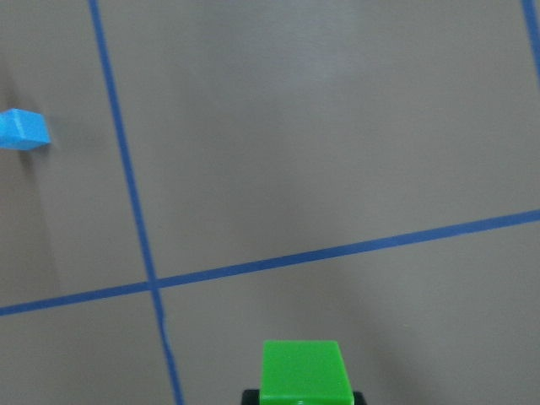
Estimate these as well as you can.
Which is nearer in depth, the spot at pixel (315,209) or the spot at pixel (283,349)? Use a full sentence.
=> In the comparison between the spot at pixel (315,209) and the spot at pixel (283,349), the closer to the camera is the spot at pixel (283,349).
What's the straight distance from the spot at pixel (313,73) over to the spot at pixel (307,31) in centimetres? No need to be exact. Use a full sentence.
=> distance from the spot at pixel (313,73) to the spot at pixel (307,31) is roughly 4 centimetres
The spot at pixel (240,383): less than 20 centimetres from camera?
=> no
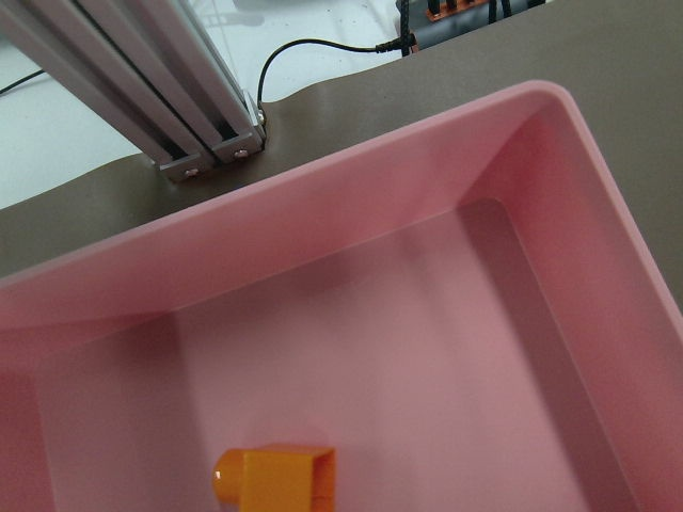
What's the straight distance from the spot at pixel (232,326) over to the spot at pixel (202,105) in centimetres? No need to be exact. Use a full sentence.
=> distance from the spot at pixel (232,326) to the spot at pixel (202,105) is roughly 13 centimetres
The spot at pixel (232,326): less than 10 centimetres from camera?
=> no
